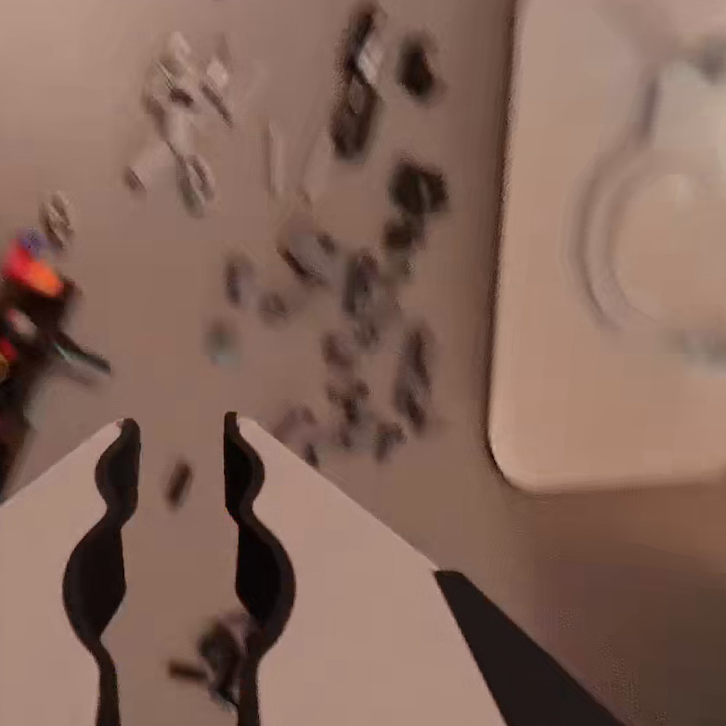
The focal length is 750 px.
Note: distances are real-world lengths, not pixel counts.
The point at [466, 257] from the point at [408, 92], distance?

It's about 70 mm.

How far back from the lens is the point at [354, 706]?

Roughly 73 mm.

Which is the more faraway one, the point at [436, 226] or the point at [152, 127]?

The point at [436, 226] sits farther back.

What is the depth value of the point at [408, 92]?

Around 338 mm.

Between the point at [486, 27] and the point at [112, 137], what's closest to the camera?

That would be the point at [112, 137].

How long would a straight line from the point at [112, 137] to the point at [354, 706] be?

Roughly 243 mm in a straight line.

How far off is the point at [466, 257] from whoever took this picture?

It's 355 mm away.

